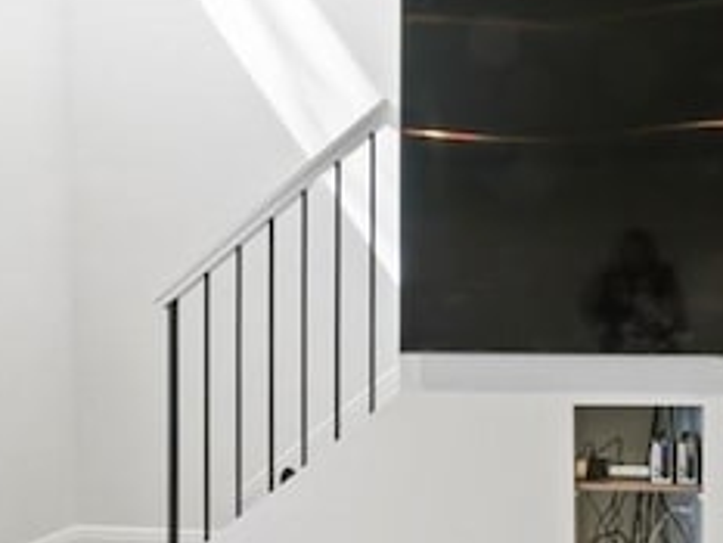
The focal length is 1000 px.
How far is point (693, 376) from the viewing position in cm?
268

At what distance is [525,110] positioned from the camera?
2.78 metres

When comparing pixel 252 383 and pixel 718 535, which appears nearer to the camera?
pixel 718 535

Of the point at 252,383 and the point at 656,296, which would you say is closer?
the point at 656,296

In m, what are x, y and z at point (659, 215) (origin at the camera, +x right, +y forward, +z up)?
(0.81, 2.66, 0.15)

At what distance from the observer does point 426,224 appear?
113 inches

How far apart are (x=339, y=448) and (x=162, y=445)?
1498 mm

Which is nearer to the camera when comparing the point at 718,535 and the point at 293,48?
the point at 718,535

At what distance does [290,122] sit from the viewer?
4080 mm

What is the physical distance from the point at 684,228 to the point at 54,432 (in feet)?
8.85

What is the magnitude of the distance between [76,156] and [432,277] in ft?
6.75

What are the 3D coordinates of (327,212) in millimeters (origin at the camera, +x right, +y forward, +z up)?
(-120, 4027, 230)

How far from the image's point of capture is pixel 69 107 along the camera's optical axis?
4331 mm

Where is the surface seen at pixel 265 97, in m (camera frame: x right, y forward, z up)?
(-0.37, 4.12, 0.69)

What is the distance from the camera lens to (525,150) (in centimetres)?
277

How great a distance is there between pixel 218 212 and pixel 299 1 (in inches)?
35.4

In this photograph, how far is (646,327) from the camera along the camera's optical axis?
2.68 metres

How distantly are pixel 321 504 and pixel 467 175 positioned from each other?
104 cm

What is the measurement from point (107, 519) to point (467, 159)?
7.82 ft

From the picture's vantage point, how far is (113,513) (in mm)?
4261

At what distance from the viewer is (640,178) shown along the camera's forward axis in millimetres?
2676
